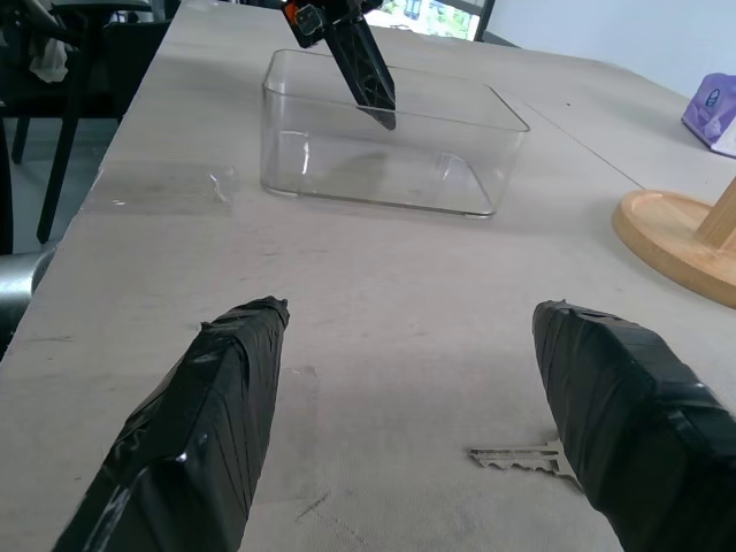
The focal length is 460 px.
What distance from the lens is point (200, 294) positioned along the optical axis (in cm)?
17.6

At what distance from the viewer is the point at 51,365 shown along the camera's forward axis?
5.51 inches

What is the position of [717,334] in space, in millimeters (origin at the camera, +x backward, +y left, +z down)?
(-214, -171, 28)

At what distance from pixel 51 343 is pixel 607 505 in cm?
16.1

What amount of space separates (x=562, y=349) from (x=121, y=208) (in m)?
0.203

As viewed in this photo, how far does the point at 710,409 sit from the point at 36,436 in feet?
0.497

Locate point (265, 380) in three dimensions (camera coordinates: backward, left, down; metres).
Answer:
(-0.084, 0.018, 0.019)

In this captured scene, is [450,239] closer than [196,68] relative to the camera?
Yes

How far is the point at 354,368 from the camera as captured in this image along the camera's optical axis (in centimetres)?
16.0

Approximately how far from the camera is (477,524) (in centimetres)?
12.4

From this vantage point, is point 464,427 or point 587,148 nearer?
point 464,427

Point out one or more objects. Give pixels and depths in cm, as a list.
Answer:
- key (523, 460): 14.2 cm

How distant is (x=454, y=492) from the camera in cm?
13.0

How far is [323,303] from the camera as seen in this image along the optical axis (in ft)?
0.602

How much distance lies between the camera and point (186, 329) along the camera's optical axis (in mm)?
161

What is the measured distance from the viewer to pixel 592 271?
24.0cm

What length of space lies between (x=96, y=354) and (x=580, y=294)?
0.682ft

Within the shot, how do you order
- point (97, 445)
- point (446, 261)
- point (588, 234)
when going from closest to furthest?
point (97, 445) < point (446, 261) < point (588, 234)
